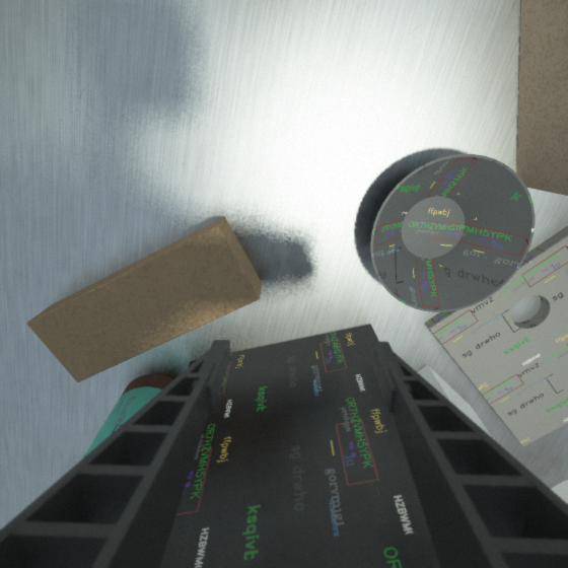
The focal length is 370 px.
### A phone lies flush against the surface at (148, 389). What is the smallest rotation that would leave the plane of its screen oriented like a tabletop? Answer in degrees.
89

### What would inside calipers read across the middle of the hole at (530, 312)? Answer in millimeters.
25

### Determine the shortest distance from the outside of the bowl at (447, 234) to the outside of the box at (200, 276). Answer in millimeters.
68

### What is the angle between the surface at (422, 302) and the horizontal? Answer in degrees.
50

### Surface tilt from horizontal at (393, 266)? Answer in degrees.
48

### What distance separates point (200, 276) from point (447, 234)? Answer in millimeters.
153

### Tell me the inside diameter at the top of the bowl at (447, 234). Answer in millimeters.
87

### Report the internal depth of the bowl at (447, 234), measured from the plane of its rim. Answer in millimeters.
27

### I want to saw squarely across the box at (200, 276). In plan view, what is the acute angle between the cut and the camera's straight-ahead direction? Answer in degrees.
26

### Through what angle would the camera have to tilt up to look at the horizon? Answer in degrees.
68

